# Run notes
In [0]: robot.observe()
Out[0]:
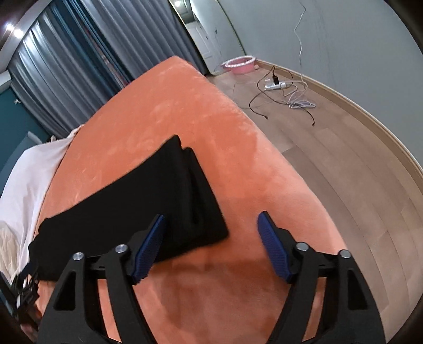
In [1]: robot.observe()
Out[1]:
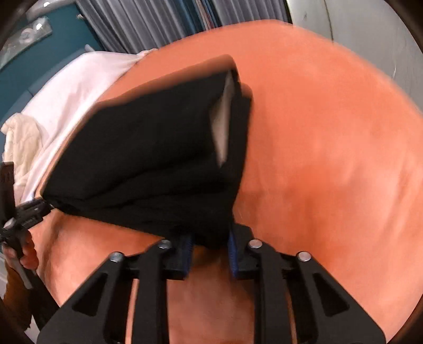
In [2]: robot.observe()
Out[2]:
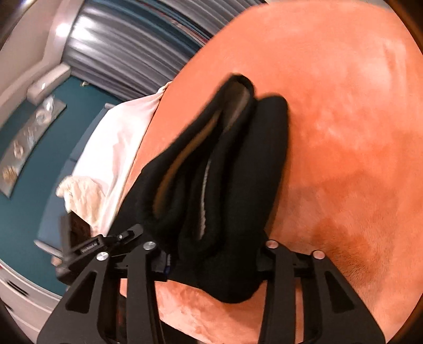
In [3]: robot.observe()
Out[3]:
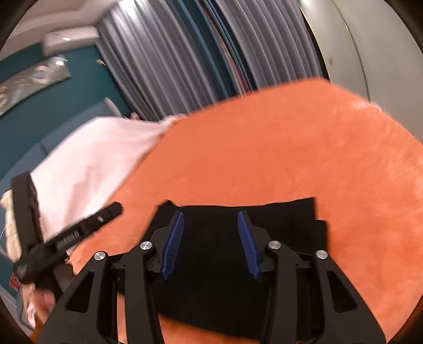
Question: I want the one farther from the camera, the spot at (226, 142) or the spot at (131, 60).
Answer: spot at (131, 60)

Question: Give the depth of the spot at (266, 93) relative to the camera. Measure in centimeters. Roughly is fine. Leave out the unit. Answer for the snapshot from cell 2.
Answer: 20

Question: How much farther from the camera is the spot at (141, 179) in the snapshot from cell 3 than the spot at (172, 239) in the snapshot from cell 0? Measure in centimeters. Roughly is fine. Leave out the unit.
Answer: 51

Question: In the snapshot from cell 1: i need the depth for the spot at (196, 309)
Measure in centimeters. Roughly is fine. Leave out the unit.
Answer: 8

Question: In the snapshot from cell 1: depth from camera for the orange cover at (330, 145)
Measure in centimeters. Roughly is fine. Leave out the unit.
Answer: 11

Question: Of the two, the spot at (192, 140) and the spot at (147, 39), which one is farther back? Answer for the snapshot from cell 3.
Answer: spot at (147, 39)

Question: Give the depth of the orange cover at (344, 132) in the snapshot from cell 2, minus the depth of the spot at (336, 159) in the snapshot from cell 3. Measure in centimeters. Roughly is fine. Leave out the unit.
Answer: -17

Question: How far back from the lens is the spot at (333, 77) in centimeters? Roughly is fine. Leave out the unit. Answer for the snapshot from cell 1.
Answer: 17

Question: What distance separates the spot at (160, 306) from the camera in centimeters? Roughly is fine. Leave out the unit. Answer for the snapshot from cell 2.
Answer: 17

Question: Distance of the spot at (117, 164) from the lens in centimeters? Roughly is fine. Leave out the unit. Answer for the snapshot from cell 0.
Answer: 26

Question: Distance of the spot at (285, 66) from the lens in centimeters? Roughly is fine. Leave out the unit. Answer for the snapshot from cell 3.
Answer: 118

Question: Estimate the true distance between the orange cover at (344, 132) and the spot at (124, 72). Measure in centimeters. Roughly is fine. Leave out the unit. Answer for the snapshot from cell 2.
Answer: 248

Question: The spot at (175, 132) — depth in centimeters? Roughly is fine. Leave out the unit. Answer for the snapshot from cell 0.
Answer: 23

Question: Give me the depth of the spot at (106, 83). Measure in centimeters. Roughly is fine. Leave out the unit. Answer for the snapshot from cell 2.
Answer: 183

